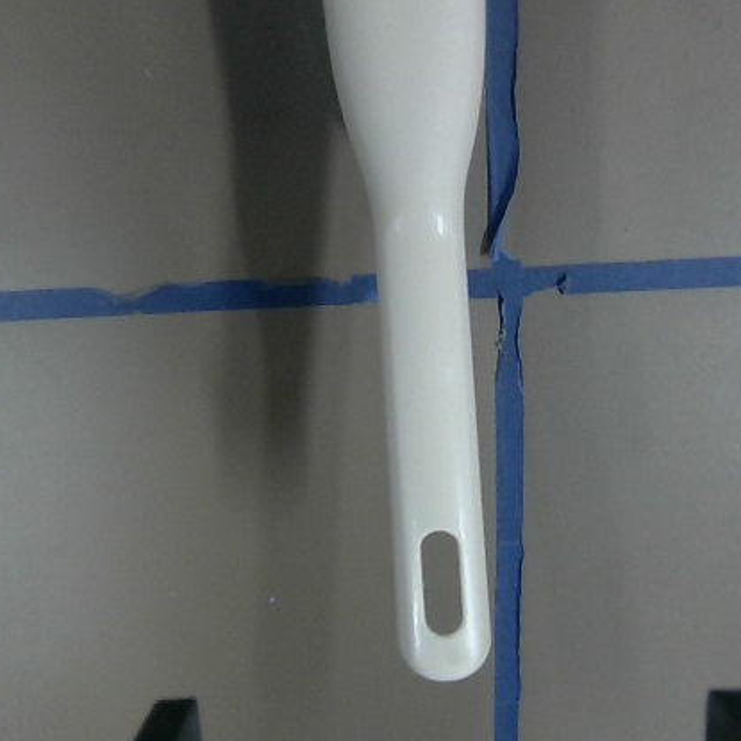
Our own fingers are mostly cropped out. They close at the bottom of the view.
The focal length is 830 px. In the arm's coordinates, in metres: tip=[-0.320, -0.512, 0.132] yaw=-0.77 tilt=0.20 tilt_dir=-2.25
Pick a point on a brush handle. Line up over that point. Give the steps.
Brush handle: at (407, 41)
Where the gripper would land: (430, 584)
Gap right in the picture ≈ -0.003 m
Gap up in the picture ≈ 0.128 m
Picture right, in the arm's axes = (cos(yaw), sin(yaw)) = (cos(-0.77), sin(-0.77)) = (0.718, -0.696)
Picture up, in the arm's axes = (-sin(yaw), cos(yaw)) = (0.696, 0.718)
Move = gap right × picture right + gap up × picture up = -0.003 × (0.718, -0.696) + 0.128 × (0.696, 0.718) = (0.087, 0.094) m
New position = tip + move = (-0.320, -0.512) + (0.087, 0.094) = (-0.233, -0.418) m
Length of the move = √(0.087² + 0.094²) = 0.128 m
Lined up before moving (within 0.02 m)? 0.128 ≥ 0.02, so no
